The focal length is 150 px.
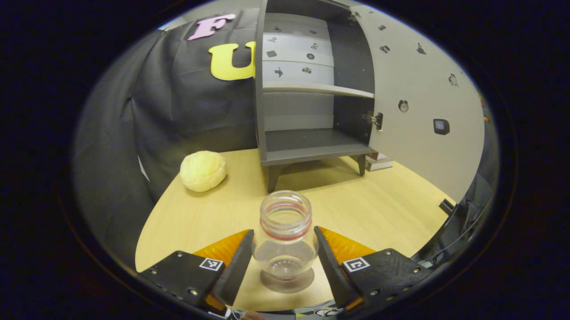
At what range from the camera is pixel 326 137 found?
0.499m

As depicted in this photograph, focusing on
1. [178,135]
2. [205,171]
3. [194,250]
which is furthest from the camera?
[178,135]

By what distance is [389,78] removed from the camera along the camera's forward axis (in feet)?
0.871

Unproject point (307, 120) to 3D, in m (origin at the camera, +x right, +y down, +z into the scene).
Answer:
(0.100, -0.213, 0.618)

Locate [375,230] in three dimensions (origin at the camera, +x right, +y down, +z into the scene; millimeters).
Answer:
(223, 193, 260)

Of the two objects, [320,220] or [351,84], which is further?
[351,84]

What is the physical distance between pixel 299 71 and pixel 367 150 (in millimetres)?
484

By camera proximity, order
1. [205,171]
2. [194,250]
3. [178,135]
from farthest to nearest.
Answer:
[178,135], [205,171], [194,250]

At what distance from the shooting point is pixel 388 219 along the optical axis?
28.2cm

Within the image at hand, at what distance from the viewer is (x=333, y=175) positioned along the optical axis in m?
0.508

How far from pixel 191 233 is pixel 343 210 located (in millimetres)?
407

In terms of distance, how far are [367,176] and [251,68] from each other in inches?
31.35

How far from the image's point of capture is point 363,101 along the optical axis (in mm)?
414

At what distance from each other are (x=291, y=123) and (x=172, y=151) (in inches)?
27.67

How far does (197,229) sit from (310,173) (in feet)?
1.416

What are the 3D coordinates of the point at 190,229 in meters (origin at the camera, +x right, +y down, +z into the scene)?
(-0.249, 0.203, 0.272)

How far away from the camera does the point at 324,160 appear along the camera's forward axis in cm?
62.6

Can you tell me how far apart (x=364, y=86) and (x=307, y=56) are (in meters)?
0.327

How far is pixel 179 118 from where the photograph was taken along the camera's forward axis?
0.585 metres

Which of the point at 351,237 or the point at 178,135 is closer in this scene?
the point at 351,237

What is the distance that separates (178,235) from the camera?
0.792 ft

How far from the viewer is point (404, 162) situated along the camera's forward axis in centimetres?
28.8

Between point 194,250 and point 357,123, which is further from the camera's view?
point 357,123
